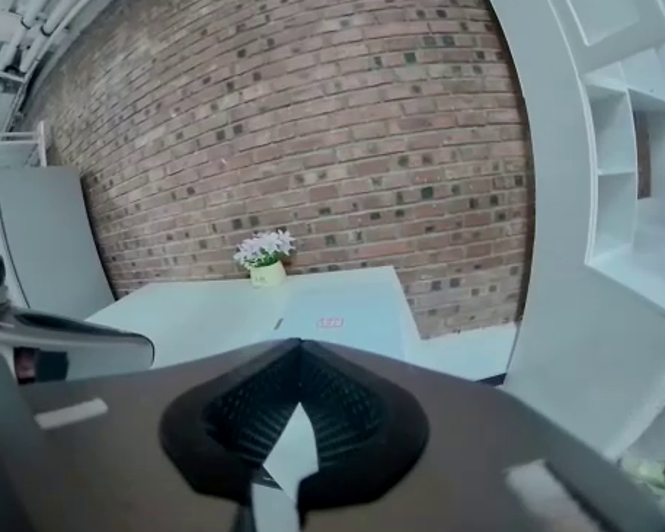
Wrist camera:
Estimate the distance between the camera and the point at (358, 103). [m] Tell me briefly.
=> Somewhere near 0.607 meters.
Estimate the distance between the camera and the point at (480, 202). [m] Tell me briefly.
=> Somewhere near 0.702 meters.
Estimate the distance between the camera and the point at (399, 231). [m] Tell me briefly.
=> Somewhere near 0.759 meters.
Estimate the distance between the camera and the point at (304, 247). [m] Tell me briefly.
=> Somewhere near 0.804 meters.
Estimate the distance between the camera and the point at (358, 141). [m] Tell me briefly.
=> Somewhere near 0.654 meters.
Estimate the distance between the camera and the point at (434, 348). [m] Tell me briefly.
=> Somewhere near 0.920 meters.
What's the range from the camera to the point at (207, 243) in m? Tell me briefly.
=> About 0.829 meters.
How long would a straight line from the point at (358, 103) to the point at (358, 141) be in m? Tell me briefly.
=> Looks like 0.129 meters.
